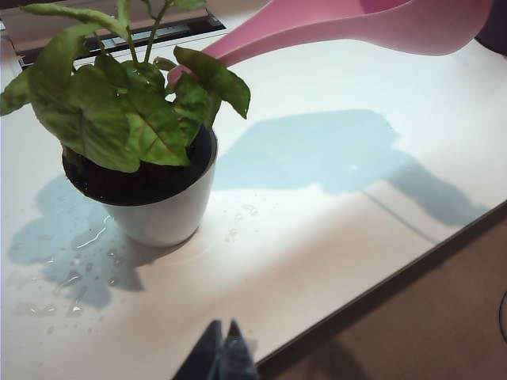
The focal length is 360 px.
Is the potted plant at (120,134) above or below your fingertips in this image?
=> above
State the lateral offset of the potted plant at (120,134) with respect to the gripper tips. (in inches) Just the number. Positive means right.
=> -2.7
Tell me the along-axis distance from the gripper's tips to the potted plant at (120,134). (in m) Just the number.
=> 0.122
